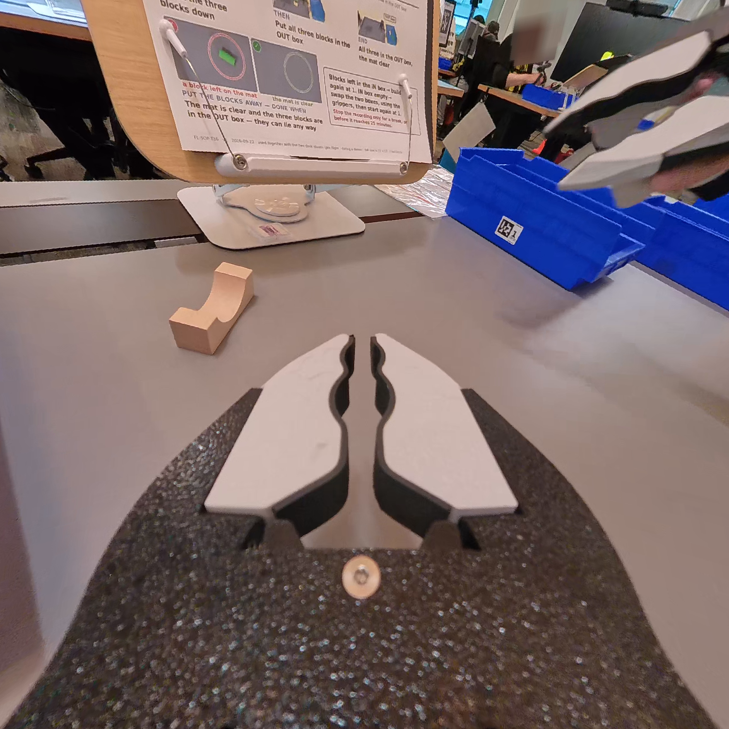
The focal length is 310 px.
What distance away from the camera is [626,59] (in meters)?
2.711

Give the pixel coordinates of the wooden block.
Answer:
(212, 310)

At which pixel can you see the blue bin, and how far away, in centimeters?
[555, 229], 45.1 centimeters

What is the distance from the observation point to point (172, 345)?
0.837ft

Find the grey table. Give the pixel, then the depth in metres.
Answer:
[434, 293], 0.392 metres

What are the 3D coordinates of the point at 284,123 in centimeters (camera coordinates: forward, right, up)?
(28.9, -7.5, 22.4)

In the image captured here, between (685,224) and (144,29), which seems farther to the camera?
(685,224)

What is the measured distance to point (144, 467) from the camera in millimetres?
190

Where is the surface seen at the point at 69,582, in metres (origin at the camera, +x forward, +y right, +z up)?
(0.150, -0.142, -0.105)

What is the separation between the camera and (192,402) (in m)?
0.225

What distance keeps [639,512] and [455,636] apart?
292 mm

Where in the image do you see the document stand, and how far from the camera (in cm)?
[298, 72], 28.6 cm

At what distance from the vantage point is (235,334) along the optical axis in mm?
278

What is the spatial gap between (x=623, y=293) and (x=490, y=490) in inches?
24.01

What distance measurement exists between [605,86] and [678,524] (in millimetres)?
331

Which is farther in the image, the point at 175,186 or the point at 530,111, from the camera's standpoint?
the point at 530,111

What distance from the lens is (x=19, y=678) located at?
12.8 centimetres

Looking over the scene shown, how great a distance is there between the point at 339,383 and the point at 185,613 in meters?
0.063

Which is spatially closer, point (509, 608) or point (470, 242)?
point (509, 608)

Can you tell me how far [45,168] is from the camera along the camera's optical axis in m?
1.755

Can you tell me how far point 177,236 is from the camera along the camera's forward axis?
0.359m
